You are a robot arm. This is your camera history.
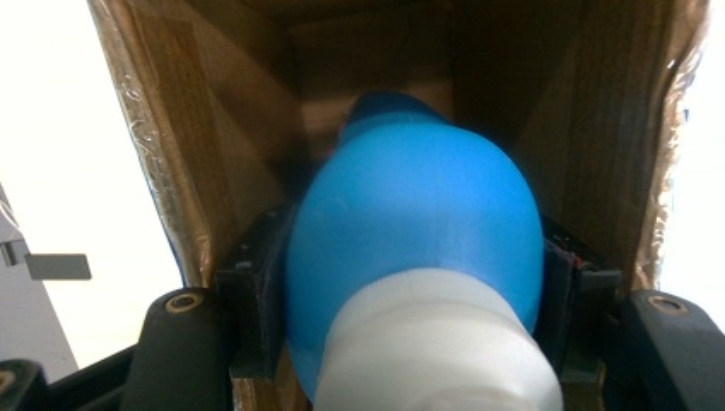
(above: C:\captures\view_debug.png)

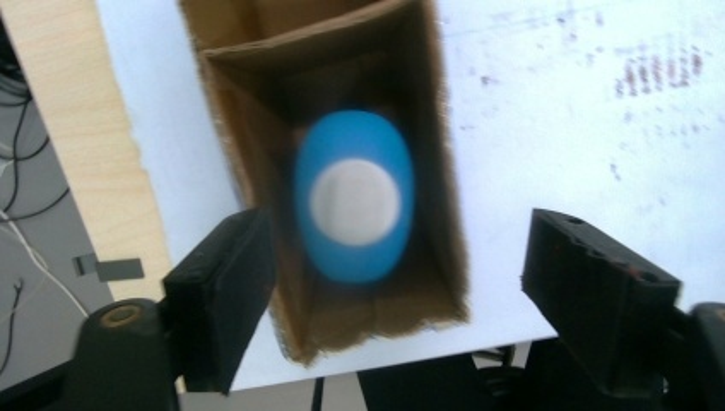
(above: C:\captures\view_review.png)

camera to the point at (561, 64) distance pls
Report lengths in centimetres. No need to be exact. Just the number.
30
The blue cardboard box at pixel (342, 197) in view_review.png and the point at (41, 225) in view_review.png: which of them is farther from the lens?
point at (41, 225) in view_review.png
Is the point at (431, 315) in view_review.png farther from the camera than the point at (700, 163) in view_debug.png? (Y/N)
N.
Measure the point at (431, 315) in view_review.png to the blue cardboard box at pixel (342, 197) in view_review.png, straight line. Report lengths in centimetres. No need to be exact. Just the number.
8
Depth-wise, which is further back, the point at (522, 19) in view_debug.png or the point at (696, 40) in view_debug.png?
point at (522, 19) in view_debug.png
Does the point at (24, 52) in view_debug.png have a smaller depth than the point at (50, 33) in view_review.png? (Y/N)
Y.
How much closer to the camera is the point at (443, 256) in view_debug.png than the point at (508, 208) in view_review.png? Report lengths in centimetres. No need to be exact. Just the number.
27
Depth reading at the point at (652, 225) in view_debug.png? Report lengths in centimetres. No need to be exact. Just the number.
8
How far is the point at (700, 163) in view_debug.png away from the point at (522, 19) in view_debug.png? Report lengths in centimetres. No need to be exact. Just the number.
18
